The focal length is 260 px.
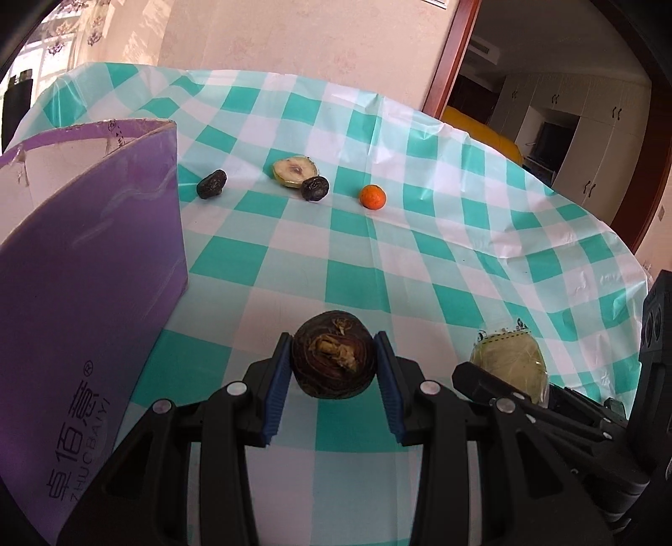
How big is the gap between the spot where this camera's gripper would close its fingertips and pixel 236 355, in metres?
0.07

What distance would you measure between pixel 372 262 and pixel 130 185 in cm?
22.5

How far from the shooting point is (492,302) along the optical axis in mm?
273

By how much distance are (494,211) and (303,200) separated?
1.158ft

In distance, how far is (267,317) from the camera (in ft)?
0.59

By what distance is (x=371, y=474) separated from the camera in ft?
0.37

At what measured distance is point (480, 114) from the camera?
3.30 meters

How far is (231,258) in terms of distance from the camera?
0.705 feet

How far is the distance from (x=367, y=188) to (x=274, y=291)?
23.0cm

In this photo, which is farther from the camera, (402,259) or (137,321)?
(402,259)

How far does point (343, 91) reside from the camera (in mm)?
373

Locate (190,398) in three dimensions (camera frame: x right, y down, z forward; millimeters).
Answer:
(-82, 69, 119)

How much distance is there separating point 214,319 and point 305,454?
10.7 centimetres

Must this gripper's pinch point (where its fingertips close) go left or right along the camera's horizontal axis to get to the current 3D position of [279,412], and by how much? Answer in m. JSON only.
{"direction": "left", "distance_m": 0.020}

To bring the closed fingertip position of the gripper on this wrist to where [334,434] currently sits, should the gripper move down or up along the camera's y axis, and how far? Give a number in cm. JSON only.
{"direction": "down", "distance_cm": 5.4}

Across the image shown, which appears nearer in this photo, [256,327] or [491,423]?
[491,423]

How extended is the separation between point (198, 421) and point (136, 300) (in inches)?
3.09

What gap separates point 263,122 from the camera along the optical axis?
1.198 feet

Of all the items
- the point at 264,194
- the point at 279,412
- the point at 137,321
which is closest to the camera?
the point at 279,412

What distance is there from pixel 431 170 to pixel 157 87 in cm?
49.5

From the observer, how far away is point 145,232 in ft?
0.34

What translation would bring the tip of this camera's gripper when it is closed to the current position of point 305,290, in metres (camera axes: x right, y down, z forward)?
(-0.024, -0.023, 0.080)

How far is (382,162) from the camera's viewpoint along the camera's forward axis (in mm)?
411

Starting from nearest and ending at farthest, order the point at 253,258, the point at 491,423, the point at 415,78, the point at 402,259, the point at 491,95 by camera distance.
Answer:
the point at 491,423
the point at 253,258
the point at 402,259
the point at 415,78
the point at 491,95

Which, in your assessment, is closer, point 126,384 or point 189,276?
point 126,384

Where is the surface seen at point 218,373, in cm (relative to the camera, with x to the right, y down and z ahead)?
(-7.0, 5.8, 13.6)

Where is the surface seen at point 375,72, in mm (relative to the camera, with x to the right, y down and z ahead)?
(124, -629, 607)
